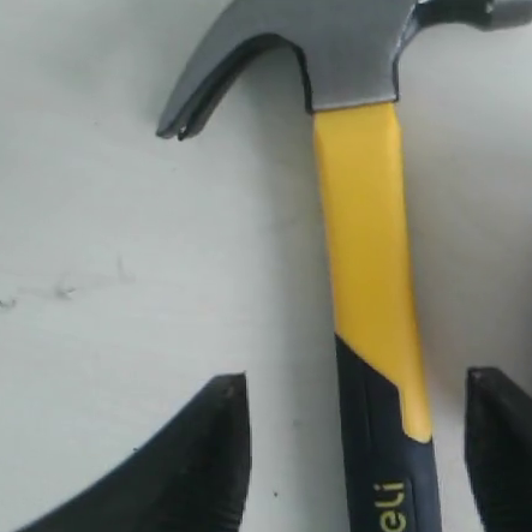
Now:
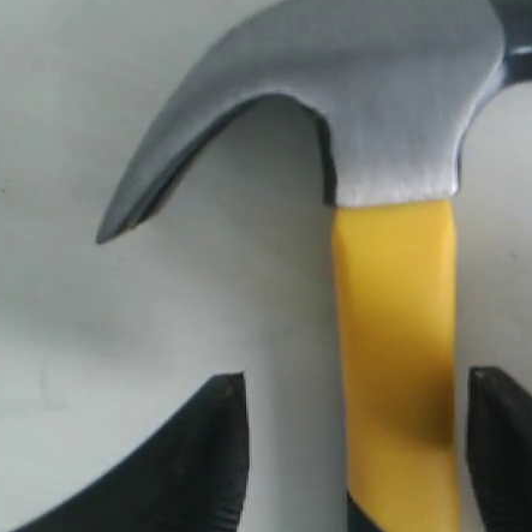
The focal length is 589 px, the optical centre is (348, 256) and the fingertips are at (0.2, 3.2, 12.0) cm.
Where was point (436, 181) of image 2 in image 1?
[380, 89]
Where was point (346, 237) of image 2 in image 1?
[321, 132]
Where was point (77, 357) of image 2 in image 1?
[142, 243]
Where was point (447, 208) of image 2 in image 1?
[390, 109]
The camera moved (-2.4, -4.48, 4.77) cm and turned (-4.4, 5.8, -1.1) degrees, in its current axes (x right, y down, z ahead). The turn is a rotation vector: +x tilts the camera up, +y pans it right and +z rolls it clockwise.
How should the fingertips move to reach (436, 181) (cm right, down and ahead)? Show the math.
Same point in image 1: (380, 89)
Lens distortion: small
Corrected for the turn = (380, 89) rotated by (4.4, -5.8, 1.1) degrees = (324, 39)
Shift in y = 39 - 181 = -142 px
Pixels from centre = 39 - 256 = -217 px
Depth = (focal length × move down - pixels from centre × move ahead) / shift = (589 × (-4.48) - (-217) × 4.77) / (-142) = (-2638.72 - (-1035.09)) / (-142) = -1603.63 / (-142) = 11.3 cm
Right of the camera = (x - centre x) × depth / focal length = (436 - 348) × 11.3 / 589 = 1.7 cm
Down from the camera = (y - centre y) × depth / focal length = (181 - 256) × 11.3 / 589 = -1.4 cm
Offset = (right, down, depth) - fingertips = (1.7, -1.4, 11.3) - (0.2, 3.2, 12.0) = (1.5, -4.6, -0.7) cm
Is that point where the fingertips would close? no
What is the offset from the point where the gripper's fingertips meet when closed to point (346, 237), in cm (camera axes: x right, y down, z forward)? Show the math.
Same point in image 1: (321, 132)
Lens distortion: small
Corrected for the turn = (321, 132) rotated by (4.4, -5.8, 1.1) degrees = (263, 81)
Shift in y = 81 - 237 = -156 px
Pixels from centre = 81 - 256 = -175 px
Depth = (focal length × move down - pixels from centre × move ahead) / shift = (589 × (-4.48) - (-175) × 4.77) / (-156) = (-2638.72 - (-834.75)) / (-156) = -1803.97 / (-156) = 11.6 cm
Right of the camera = (x - centre x) × depth / focal length = (346 - 348) × 11.6 / 589 = 0.0 cm
Down from the camera = (y - centre y) × depth / focal length = (237 - 256) × 11.6 / 589 = -0.4 cm
Offset = (right, down, depth) - fingertips = (0.0, -0.4, 11.6) - (0.2, 3.2, 12.0) = (-0.2, -3.6, -0.4) cm
Is that point where the fingertips would close? no
